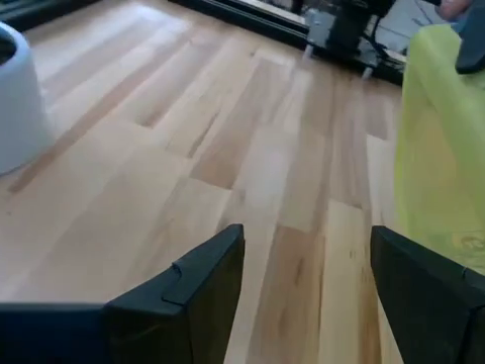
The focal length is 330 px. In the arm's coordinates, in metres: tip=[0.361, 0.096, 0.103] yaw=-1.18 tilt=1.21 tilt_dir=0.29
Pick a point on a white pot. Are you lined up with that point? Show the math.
White pot: at (3, 127)
Where the gripper would land, going straight down: below the image
Gap right in the image ≈ -0.177 m
Gap up in the image ≈ 0.110 m
Image right, in the arm's axes = (cos(yaw), sin(yaw)) = (cos(-1.18), sin(-1.18)) = (0.381, -0.925)
Image up, in the arm's axes = (-sin(yaw), cos(yaw)) = (0.925, 0.381)
Move = gap right · image right + gap up · image up = -0.177 · (0.381, -0.925) + 0.110 · (0.925, 0.381) = (0.034, 0.206) m
New position = tip + move = (0.361, 0.096) + (0.034, 0.206) = (0.395, 0.302) m
Distance to move = √(0.034² + 0.206²) = 0.209 m
Lined up (within 0.02 m)? 0.209 ≥ 0.02, so no
